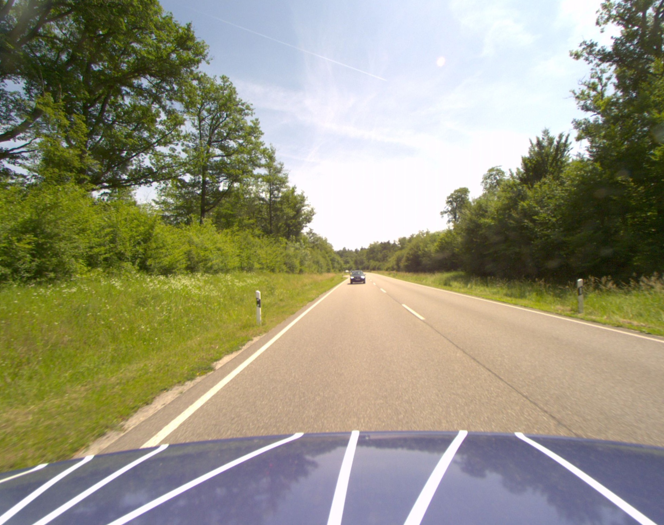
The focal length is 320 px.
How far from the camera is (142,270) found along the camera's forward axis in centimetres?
1505

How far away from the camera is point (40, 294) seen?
30.3ft

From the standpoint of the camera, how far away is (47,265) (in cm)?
1026

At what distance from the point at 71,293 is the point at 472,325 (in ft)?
38.2

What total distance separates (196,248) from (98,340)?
40.3ft

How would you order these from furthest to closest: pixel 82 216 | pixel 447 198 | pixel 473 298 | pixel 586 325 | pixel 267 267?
pixel 447 198 > pixel 267 267 > pixel 473 298 > pixel 82 216 > pixel 586 325

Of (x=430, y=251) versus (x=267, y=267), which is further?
(x=430, y=251)

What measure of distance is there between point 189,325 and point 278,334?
3693 millimetres

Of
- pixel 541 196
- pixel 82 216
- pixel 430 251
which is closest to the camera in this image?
pixel 82 216

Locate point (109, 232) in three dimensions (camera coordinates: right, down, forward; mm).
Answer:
(-8719, -1160, 13429)

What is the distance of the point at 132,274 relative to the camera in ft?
45.3

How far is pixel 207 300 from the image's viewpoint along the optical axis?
567 inches

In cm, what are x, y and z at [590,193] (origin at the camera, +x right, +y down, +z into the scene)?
(1582, -420, 1833)

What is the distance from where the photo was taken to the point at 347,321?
10.3m

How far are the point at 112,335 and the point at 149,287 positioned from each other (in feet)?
11.9

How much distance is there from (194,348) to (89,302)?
3.73m

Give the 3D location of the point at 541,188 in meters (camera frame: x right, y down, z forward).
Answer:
(15.92, -5.62, 23.10)

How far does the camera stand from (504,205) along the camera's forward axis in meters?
23.6

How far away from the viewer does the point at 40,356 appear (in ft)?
22.4

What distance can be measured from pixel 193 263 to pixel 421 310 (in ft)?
43.6

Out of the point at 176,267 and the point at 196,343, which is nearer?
the point at 196,343

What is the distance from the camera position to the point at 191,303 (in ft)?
43.3
